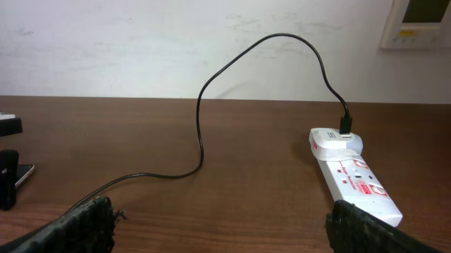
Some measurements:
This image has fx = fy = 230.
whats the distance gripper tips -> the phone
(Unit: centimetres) Around 42.5 centimeters.
